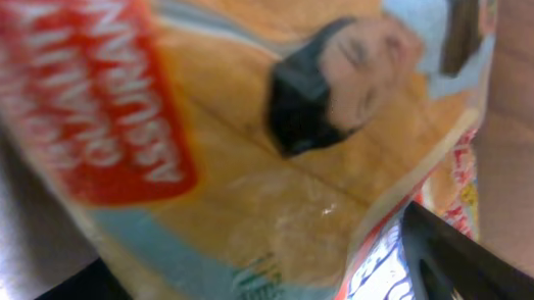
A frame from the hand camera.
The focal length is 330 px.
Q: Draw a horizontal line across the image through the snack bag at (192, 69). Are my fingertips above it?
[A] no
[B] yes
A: A
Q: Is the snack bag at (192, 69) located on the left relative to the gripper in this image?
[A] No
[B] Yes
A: B
